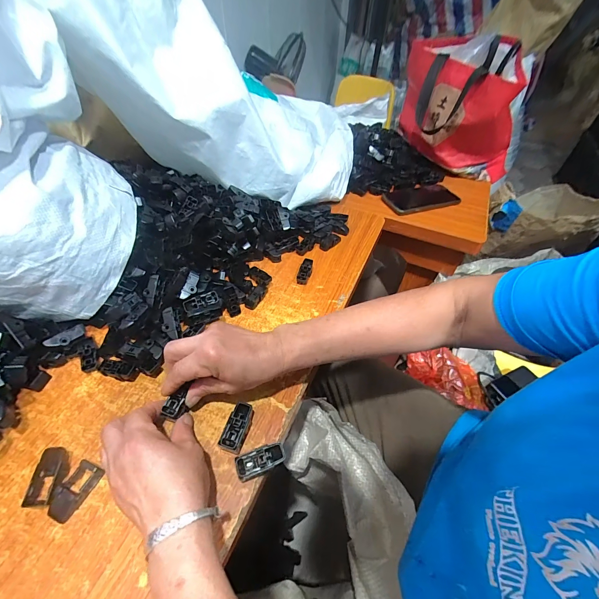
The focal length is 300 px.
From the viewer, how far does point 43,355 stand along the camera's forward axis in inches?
14.44

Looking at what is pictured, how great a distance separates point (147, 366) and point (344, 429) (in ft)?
0.94

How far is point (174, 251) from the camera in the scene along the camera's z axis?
17.50 inches

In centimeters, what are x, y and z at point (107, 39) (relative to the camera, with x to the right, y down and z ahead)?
(-24.3, -33.0, 38.0)

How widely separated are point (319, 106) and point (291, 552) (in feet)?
3.45

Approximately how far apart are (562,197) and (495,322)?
902 millimetres

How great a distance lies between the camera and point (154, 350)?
38.5cm

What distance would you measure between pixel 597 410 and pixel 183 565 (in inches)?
12.37

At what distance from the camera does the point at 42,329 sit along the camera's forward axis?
0.39m

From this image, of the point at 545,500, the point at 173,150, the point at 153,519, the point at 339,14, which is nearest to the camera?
the point at 545,500

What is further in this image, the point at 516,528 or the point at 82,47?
the point at 82,47

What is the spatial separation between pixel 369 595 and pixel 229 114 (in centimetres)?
67.6

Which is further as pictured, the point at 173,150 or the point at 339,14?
the point at 339,14

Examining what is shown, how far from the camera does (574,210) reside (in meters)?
0.90

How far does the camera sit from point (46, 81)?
356 millimetres

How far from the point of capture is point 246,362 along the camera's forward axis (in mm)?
311

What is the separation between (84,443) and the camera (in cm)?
32.8

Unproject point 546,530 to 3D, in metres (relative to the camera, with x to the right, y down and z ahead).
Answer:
(0.171, 0.159, 0.207)

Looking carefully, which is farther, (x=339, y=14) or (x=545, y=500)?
(x=339, y=14)

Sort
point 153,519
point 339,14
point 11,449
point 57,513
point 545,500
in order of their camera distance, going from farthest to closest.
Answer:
point 339,14
point 11,449
point 57,513
point 153,519
point 545,500

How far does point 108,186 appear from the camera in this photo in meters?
0.41

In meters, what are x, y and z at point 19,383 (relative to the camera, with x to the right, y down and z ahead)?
(-0.315, 0.094, 0.338)

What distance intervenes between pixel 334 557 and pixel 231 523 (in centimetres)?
38.5
